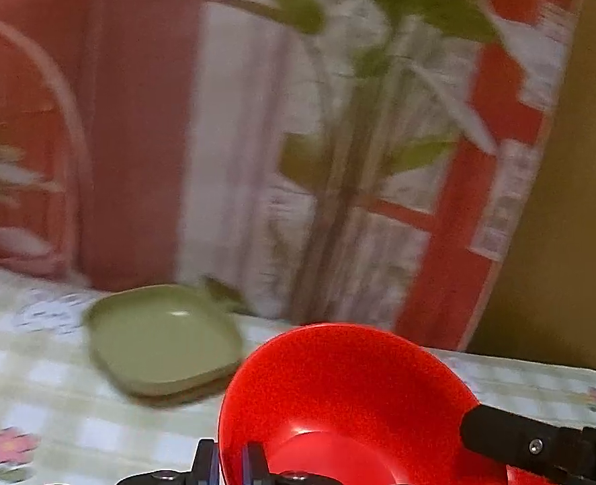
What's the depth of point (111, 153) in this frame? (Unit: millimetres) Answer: Approx. 477 mm
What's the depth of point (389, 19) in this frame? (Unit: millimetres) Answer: Approx. 441 mm
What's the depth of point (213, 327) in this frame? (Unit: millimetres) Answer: Approx. 486 mm
